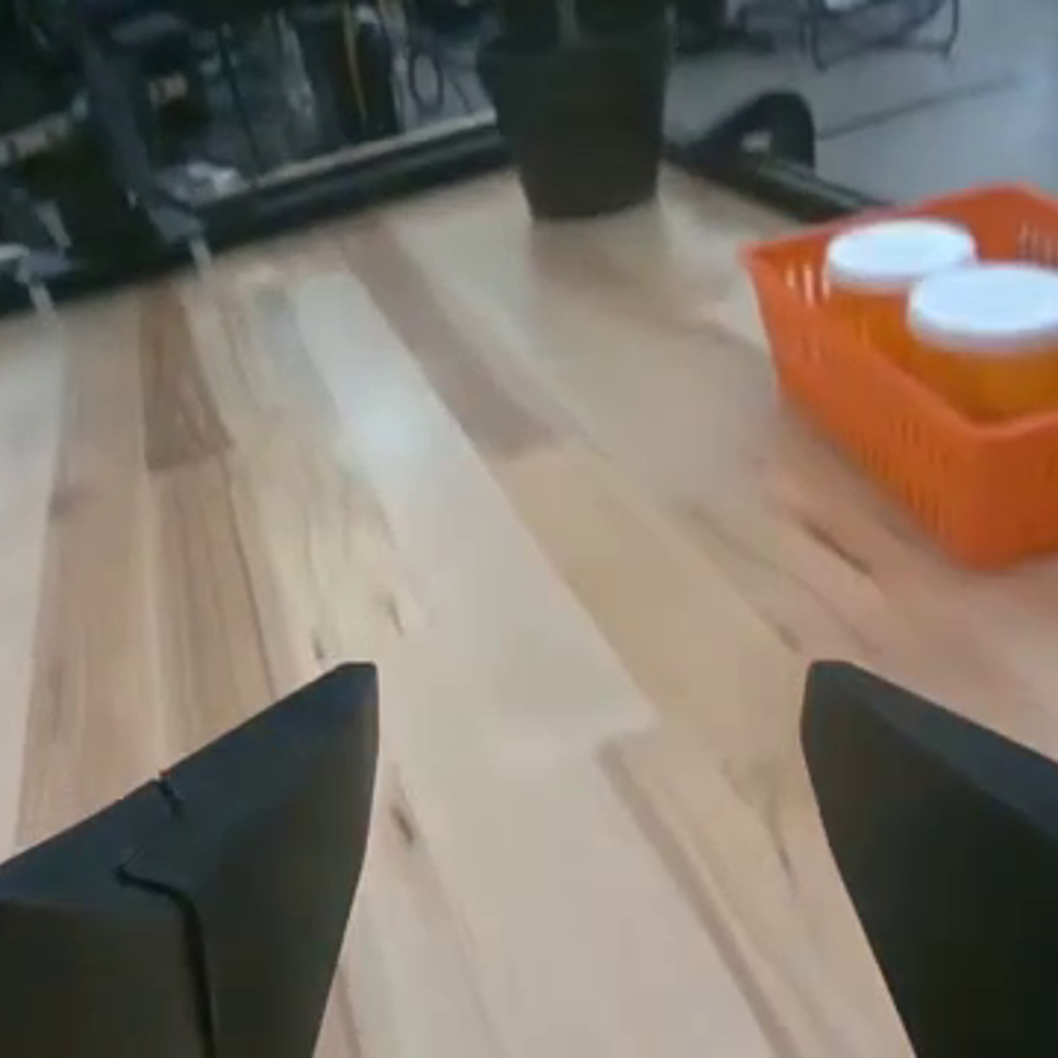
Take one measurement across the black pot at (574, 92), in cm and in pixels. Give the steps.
True size ≈ 9.1 cm
Opposite edges: (504, 132), (662, 115)
Size in pixels = √((662 − 504)² + (132 − 115)²) = 159 px
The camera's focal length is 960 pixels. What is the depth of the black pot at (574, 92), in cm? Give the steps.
Depth = focal length × true size ÷ size in pixels = 960 × 9.1 ÷ 159 = 54.9 cm
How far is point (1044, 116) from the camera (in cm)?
297.4
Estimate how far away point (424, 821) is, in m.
0.243
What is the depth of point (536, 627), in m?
0.295
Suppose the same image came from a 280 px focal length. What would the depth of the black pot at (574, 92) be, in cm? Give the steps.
Depth = focal length × true size ÷ size in pixels = 280 × 9.1 ÷ 159 = 16.0 cm
